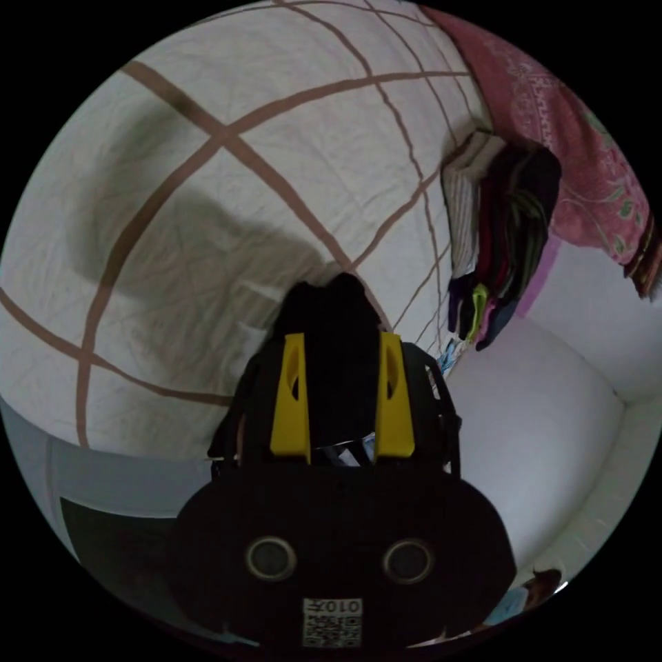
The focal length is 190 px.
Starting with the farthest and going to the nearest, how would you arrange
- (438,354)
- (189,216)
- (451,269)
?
1. (438,354)
2. (451,269)
3. (189,216)

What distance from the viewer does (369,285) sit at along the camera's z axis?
296 millimetres

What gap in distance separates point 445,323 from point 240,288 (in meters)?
0.88

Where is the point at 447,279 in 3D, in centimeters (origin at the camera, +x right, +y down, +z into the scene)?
(36.8, -18.6, 54.6)

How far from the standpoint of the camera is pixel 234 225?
136 mm

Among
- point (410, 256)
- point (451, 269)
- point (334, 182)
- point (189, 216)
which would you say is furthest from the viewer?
point (451, 269)

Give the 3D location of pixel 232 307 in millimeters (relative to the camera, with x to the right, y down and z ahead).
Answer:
(-99, -29, 174)

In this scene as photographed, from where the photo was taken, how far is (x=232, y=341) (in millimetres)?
189

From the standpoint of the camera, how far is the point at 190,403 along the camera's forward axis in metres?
0.17

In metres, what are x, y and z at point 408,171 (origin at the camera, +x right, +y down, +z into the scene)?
(0.120, -0.264, 0.225)

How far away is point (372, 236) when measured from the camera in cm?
24.9

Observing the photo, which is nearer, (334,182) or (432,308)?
(334,182)

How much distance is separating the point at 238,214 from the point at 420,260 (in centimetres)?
36.9

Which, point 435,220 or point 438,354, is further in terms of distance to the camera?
point 438,354

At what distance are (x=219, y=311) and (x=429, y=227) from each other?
41.7 cm

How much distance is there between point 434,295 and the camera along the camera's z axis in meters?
0.52

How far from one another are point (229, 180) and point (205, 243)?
56 mm

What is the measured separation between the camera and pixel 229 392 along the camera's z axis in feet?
0.68

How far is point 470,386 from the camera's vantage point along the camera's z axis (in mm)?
1776

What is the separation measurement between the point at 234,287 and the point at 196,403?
0.455 feet

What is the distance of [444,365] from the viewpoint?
123.1 cm

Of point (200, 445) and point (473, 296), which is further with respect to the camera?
point (473, 296)

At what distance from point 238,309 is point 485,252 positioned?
0.56 metres
